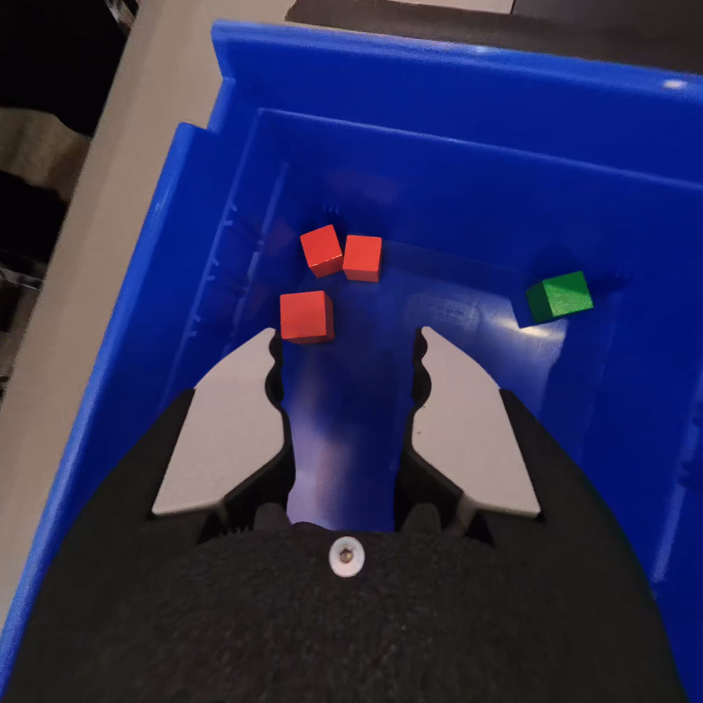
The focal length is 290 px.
- the surface at column 142, row 465 or the surface at column 134, row 269 nearer camera: surface at column 142, row 465
- the surface at column 636, row 153 minus the surface at column 263, row 452 depth (mm): 23
- camera range to the surface at column 190, row 359 (mm): 121
- the surface at column 96, row 151 camera depth (mm): 220
- camera-to-surface at column 699, row 493 distance (mm): 106
